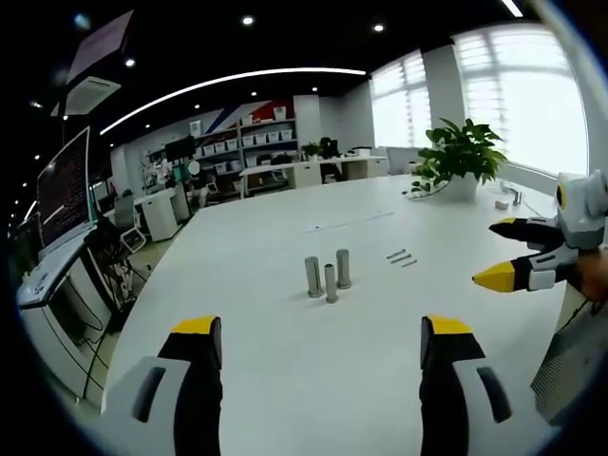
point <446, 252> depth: 371 millimetres
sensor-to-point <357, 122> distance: 4684 millimetres
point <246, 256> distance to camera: 442 millimetres
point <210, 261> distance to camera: 432 millimetres
